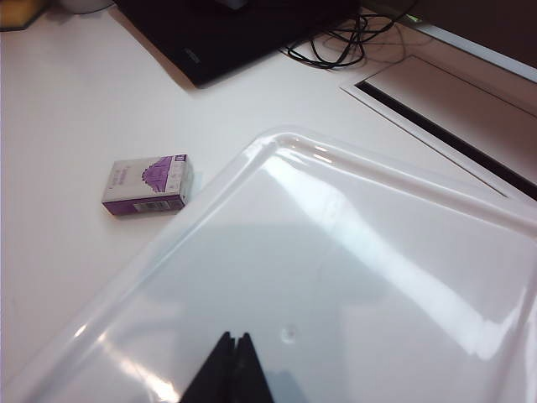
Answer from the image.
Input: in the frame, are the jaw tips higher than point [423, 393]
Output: yes
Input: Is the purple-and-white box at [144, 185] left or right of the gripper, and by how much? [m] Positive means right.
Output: -0.116
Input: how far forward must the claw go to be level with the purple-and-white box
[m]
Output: 0.246
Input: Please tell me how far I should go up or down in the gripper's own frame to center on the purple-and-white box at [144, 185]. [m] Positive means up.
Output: -0.092
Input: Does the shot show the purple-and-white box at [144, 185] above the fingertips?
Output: yes
